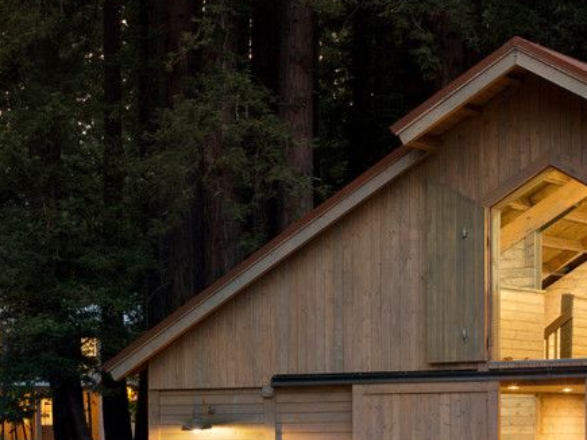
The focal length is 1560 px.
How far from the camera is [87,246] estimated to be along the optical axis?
31602 mm

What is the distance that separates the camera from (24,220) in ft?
102

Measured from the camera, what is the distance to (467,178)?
17282 mm

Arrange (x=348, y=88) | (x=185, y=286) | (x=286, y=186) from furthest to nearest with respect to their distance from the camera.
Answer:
(x=348, y=88)
(x=185, y=286)
(x=286, y=186)

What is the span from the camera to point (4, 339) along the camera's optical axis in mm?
32795

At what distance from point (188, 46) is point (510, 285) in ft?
31.4

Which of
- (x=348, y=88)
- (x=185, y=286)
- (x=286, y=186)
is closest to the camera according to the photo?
(x=286, y=186)

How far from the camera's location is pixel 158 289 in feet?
99.5

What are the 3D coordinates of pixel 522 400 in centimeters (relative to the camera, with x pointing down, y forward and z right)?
(215, 1887, 272)

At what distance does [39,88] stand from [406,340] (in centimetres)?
1467

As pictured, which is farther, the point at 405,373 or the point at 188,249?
the point at 188,249

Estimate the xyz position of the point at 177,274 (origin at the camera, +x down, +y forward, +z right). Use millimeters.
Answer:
(1031, 29504, -2191)

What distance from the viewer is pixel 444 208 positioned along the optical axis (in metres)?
17.4

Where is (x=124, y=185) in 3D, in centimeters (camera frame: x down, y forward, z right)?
(-71, 3189, -345)

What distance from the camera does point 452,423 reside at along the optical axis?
1720 cm

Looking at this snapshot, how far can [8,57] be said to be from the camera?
3006 centimetres

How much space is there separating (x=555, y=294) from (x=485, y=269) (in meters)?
2.93

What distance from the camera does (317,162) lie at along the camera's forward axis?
35.7m

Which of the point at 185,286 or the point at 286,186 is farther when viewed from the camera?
the point at 185,286

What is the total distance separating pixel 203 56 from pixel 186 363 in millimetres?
10765

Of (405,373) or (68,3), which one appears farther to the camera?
(68,3)

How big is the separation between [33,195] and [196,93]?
613 centimetres

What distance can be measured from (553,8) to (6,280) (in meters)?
12.0
